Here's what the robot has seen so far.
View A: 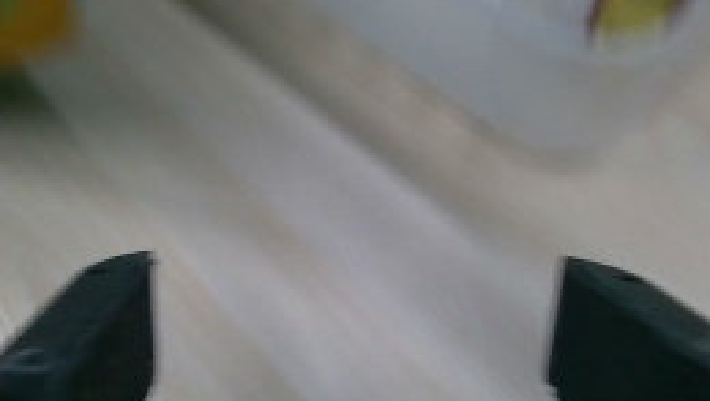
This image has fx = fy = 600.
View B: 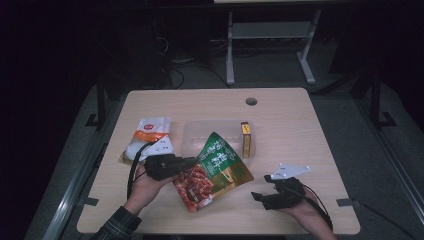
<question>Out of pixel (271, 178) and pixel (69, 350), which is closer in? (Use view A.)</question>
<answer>pixel (69, 350)</answer>
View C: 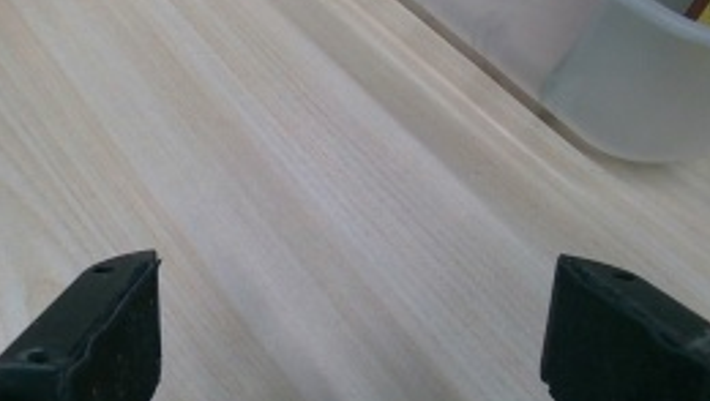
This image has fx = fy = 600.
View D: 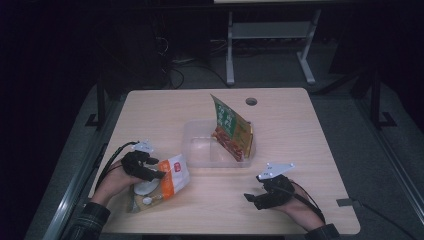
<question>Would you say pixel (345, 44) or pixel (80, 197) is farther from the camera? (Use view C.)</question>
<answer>pixel (345, 44)</answer>
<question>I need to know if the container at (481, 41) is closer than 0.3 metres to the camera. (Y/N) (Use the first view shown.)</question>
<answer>Y</answer>
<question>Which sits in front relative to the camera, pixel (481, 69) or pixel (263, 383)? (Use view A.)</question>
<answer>pixel (263, 383)</answer>
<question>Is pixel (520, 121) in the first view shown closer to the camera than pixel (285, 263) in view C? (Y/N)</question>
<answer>N</answer>
